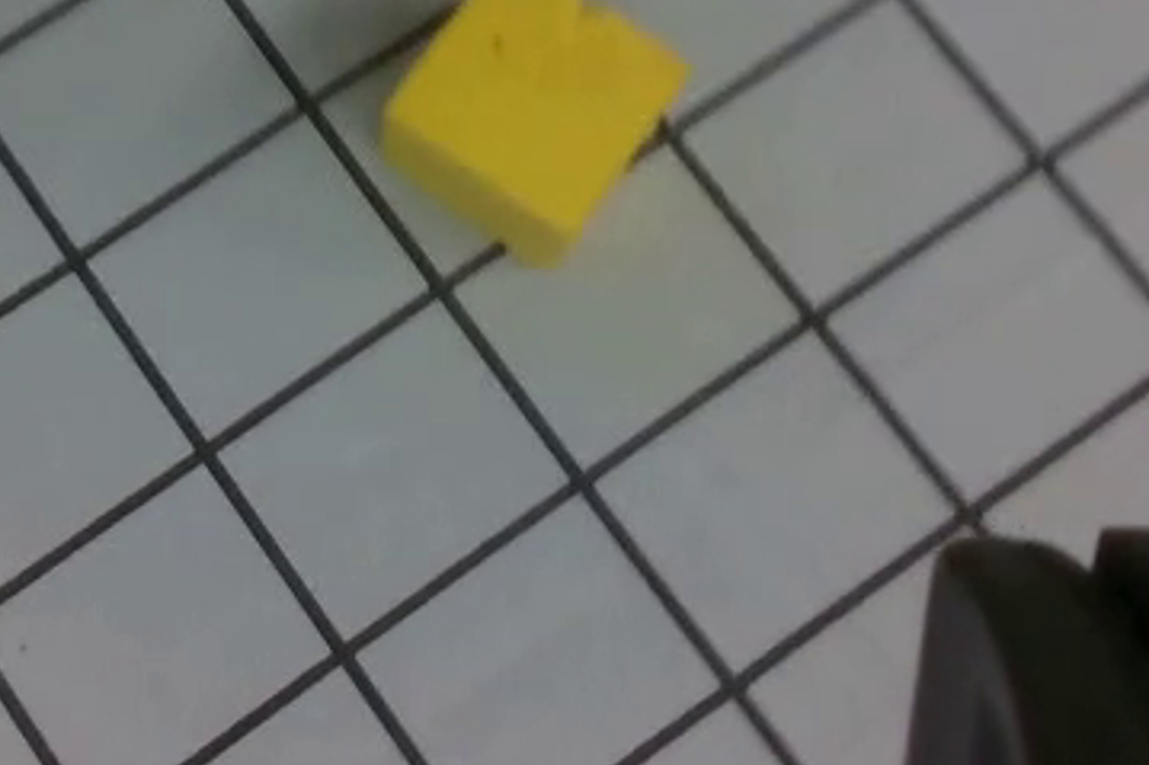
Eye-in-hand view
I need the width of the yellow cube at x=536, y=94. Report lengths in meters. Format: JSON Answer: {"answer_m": 0.036}
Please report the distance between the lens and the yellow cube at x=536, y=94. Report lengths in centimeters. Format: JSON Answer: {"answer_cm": 30.1}
